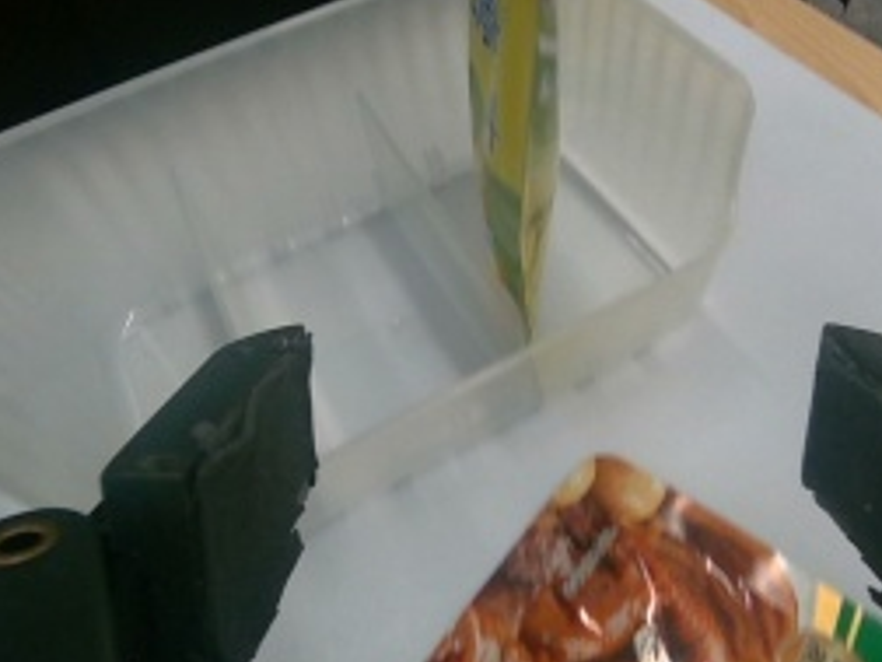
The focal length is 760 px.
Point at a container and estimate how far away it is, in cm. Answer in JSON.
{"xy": [236, 201], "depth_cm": 30.5}
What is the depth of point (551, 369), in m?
0.249
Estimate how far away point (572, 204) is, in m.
0.332
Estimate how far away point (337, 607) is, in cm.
24.1
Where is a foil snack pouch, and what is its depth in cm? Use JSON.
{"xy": [526, 68], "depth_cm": 17.4}
